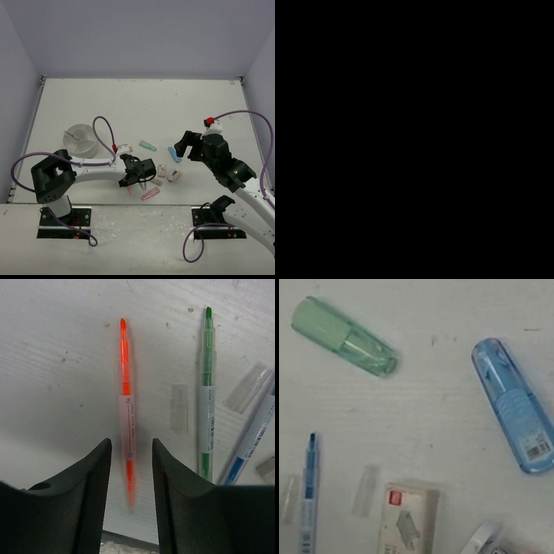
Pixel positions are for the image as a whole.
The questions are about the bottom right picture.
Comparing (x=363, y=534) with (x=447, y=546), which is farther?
(x=363, y=534)

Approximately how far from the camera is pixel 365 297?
0.37 metres

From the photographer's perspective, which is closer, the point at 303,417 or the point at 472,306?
the point at 472,306

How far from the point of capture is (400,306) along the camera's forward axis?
355mm

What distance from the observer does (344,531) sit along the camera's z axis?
35.2cm

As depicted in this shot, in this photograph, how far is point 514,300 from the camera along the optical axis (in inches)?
12.77

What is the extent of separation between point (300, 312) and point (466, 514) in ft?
0.59

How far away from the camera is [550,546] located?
0.982 ft

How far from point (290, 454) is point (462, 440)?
0.13 metres

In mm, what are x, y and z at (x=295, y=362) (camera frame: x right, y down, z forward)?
(-86, -39, 383)

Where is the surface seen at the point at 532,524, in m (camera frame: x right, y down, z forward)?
(0.067, 0.062, 0.305)

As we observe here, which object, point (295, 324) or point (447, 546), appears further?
point (295, 324)

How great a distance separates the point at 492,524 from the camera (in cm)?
29.6

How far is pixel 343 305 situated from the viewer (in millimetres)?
373

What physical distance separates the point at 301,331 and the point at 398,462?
116mm

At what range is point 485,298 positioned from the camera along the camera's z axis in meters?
0.33

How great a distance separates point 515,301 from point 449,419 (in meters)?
0.08
